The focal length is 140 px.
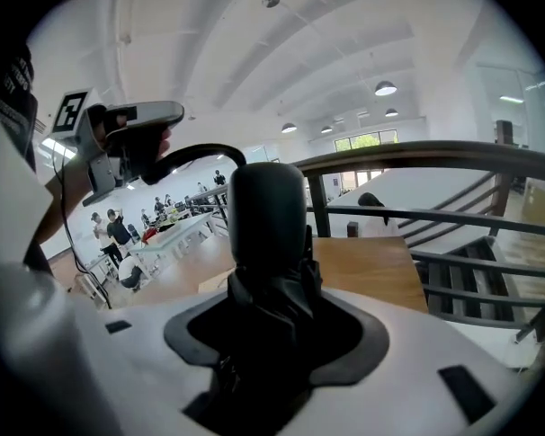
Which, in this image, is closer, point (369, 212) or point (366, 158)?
point (366, 158)

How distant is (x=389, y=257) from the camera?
0.990 ft

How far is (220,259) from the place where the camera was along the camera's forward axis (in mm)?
571

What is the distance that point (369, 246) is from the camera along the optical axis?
0.372 meters

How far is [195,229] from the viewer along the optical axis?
1.370m

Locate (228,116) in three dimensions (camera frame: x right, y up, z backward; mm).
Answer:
(-1523, 3473, -3915)

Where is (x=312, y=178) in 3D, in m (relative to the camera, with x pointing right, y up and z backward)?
(0.175, 0.174, -0.568)

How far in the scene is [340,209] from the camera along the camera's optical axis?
1.802ft

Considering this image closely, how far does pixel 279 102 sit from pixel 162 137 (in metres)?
5.597

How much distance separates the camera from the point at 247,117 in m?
4.235

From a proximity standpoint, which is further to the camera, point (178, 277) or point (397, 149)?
point (178, 277)

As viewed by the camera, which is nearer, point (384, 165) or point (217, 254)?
point (384, 165)

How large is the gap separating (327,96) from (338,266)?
19.780 feet

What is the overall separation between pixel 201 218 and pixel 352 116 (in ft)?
21.365

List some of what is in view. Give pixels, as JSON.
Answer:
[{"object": "folded black umbrella", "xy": [267, 208]}]

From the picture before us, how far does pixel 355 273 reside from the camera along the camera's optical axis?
307 mm

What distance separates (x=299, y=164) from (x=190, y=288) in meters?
0.663

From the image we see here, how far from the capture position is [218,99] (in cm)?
307.7
